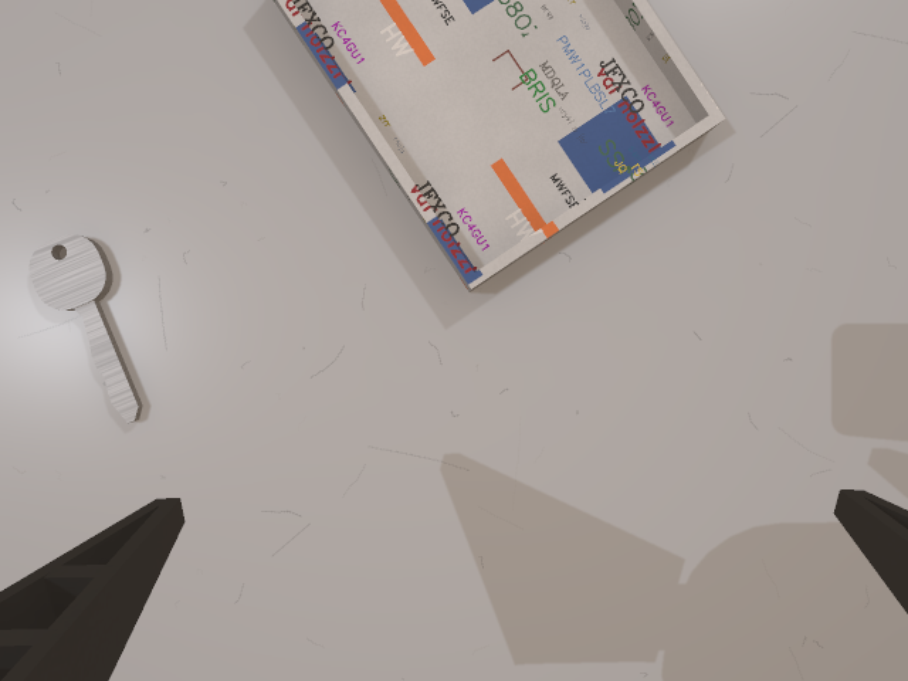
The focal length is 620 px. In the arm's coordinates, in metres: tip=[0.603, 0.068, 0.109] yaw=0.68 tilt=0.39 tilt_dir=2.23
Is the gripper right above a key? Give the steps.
Key: at (84, 295)
Spot straight below the gripper: (483, 442)
Gap right in the image ≈ -0.103 m
Gap up in the image ≈ 0.040 m
Image right, in the arm's axes = (cos(yaw), sin(yaw)) = (cos(0.68), sin(0.68)) = (0.778, 0.629)
Image up, in the arm's axes = (-sin(yaw), cos(yaw)) = (-0.629, 0.778)
Move = gap right × image right + gap up × image up = -0.103 × (0.778, 0.629) + 0.040 × (-0.629, 0.778) = (-0.105, -0.034) m
Goal = tip + move = (0.603, 0.068) + (-0.105, -0.034) = (0.498, 0.034) m
Distance to move = √((-0.105)² + (-0.034)²) = 0.110 m
Lined up (within 0.02 m)? 0.110 ≥ 0.02, so no
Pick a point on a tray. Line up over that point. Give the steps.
Tray: at (507, 108)
Spot straight below the gripper: (483, 442)
Gap right in the image ≈ 0.007 m
Gap up in the image ≈ 0.088 m
Image right, in the arm's axes = (cos(yaw), sin(yaw)) = (cos(0.68), sin(0.68)) = (0.778, 0.629)
Image up, in the arm's axes = (-sin(yaw), cos(yaw)) = (-0.629, 0.778)
Move = gap right × image right + gap up × image up = 0.007 × (0.778, 0.629) + 0.088 × (-0.629, 0.778) = (-0.050, 0.073) m
Goal = tip + move = (0.603, 0.068) + (-0.050, 0.073) = (0.553, 0.141) m
Distance to move = √((-0.050)² + 0.073²) = 0.088 m
Already lined up (within 0.02 m)? 0.088 ≥ 0.02, so no
